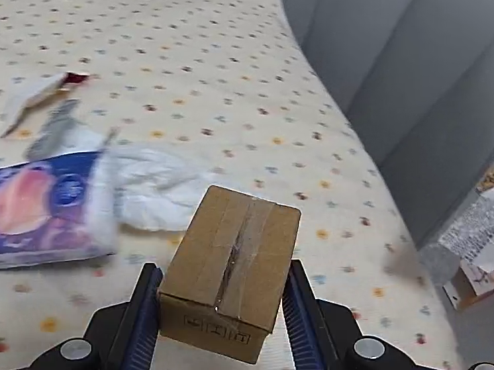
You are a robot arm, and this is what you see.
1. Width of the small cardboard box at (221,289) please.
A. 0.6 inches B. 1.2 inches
B
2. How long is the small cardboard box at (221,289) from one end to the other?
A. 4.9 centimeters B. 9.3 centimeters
A
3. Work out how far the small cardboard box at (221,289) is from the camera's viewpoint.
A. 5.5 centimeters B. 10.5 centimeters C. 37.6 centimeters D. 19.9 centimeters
B
